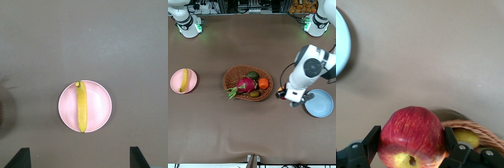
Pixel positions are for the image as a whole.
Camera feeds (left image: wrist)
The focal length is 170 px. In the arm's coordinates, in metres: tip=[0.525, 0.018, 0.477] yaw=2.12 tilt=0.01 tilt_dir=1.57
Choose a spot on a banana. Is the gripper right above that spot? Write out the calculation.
Banana: pixel (81, 107)
Where the gripper would land: (85, 91)
Error right in the image ~ -0.017 m
Error up in the image ~ -0.062 m
Image right, in the arm's axes = (cos(yaw), sin(yaw)) = (cos(2.12), sin(2.12)) = (-0.522, 0.853)
Image up, in the arm's axes = (-sin(yaw), cos(yaw)) = (-0.853, -0.522)
Move = error right * image right + error up * image up = -0.017 * (-0.522, 0.853) + (-0.062) * (-0.853, -0.522) = (0.062, 0.018) m
Target = tip + move = (0.525, 0.018) + (0.062, 0.018) = (0.587, 0.036) m
Length of the move = sqrt(0.062**2 + 0.018**2) = 0.065 m
Lined up (within 0.02 m)? 0.065 >= 0.02, so no
